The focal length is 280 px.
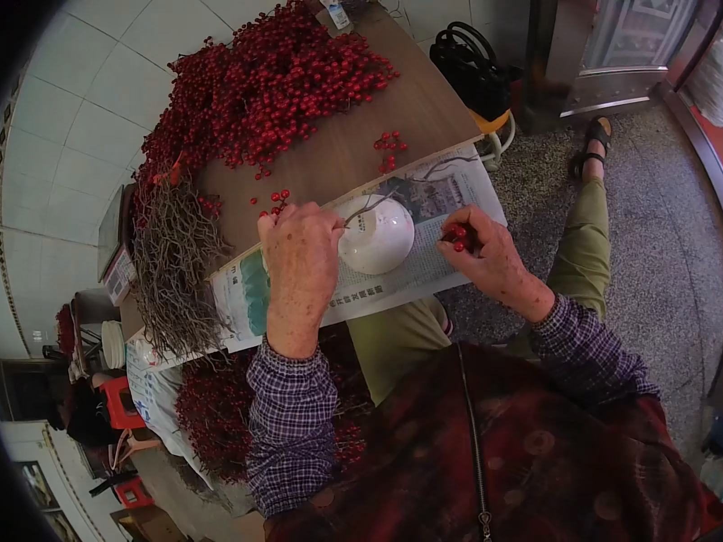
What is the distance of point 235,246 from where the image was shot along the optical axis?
1.554 feet

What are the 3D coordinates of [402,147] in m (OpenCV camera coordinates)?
(0.055, -0.178, 0.369)

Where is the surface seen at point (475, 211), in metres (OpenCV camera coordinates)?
(0.122, -0.066, 0.279)

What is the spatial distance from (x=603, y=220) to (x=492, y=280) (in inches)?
19.20

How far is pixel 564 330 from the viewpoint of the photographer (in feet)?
0.823

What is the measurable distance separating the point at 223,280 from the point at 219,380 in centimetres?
47.1

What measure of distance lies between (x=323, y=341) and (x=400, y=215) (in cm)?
39.4

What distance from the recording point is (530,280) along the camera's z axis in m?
0.276

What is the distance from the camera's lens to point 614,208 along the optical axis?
24.36 inches

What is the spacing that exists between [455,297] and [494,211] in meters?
0.509

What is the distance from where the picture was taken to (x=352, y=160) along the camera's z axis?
16.13 inches

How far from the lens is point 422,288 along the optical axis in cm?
38.0

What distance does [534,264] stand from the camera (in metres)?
0.726

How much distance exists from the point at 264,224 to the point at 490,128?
63.1cm

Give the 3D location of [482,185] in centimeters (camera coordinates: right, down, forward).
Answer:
(16.5, -12.0, 34.5)

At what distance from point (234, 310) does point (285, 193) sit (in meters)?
0.288

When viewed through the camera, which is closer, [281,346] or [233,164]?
[281,346]

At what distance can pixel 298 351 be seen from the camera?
253 millimetres

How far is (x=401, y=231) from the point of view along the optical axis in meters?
0.354
